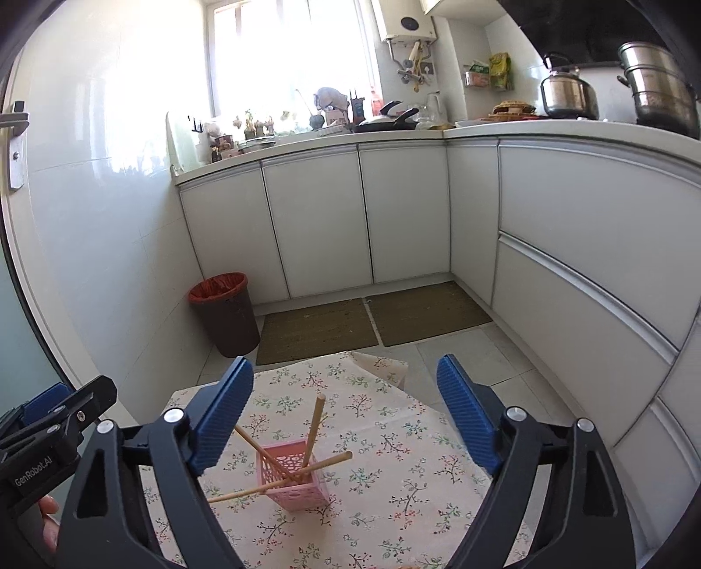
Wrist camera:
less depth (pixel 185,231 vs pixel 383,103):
pixel 185,231
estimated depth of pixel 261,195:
104 centimetres
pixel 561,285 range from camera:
55 centimetres
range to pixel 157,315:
76 centimetres
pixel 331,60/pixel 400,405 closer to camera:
pixel 400,405
